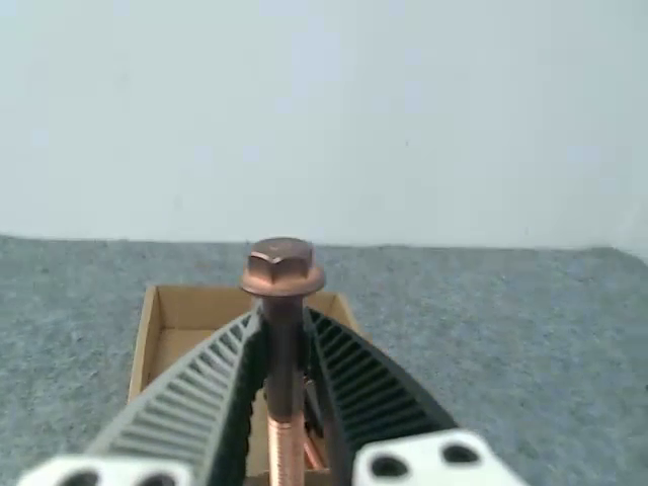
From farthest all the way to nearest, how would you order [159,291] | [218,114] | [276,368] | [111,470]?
[218,114], [159,291], [276,368], [111,470]

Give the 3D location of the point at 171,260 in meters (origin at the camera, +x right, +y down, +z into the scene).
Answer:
(-0.140, 0.014, 0.425)

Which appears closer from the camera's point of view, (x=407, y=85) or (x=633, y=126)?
(x=407, y=85)

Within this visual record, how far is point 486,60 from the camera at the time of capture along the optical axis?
0.463m

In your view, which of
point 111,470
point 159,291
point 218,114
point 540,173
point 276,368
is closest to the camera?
point 111,470

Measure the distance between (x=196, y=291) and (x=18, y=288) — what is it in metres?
0.141

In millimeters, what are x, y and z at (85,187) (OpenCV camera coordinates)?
(-207, -50, 401)

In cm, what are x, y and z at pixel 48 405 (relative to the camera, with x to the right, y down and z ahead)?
(-16.2, 9.5, 27.1)

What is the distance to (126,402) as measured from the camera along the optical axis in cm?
28.5

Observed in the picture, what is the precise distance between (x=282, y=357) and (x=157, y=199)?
35.4 cm

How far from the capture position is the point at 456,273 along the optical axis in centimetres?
52.7

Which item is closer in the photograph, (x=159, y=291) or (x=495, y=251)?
(x=159, y=291)

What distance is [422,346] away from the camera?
39.9 centimetres

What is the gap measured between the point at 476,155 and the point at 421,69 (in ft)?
0.431

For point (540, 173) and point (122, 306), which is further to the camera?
point (540, 173)

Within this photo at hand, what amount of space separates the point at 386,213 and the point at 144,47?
0.295m

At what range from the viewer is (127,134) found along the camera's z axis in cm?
38.9

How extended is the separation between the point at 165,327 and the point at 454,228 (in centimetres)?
37.4

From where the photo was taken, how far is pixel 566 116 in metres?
0.538

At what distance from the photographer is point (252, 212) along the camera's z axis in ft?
1.539

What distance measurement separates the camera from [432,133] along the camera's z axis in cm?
48.9

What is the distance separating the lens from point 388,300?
0.449m
